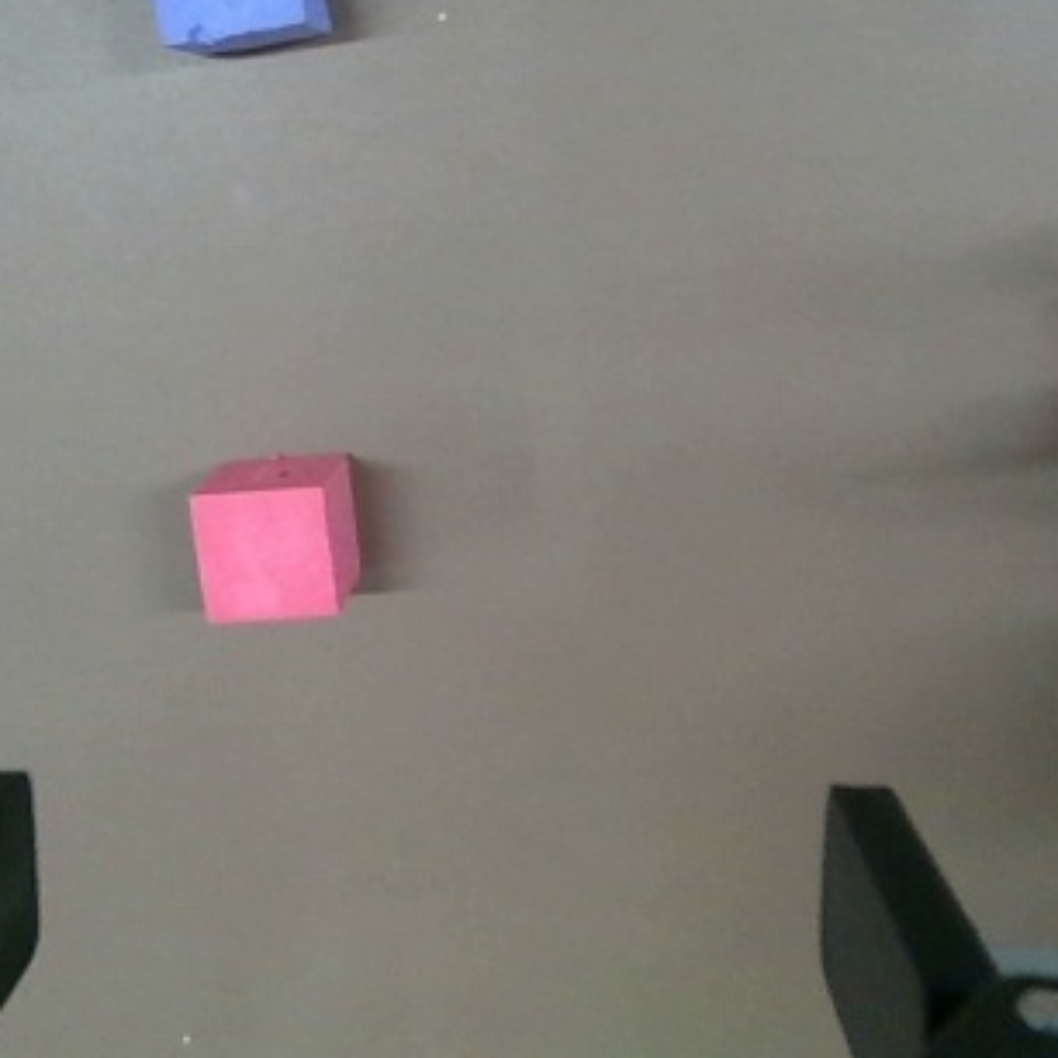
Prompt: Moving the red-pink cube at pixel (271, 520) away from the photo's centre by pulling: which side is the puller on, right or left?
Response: Left

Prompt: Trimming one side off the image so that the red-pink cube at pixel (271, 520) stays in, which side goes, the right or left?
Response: Right

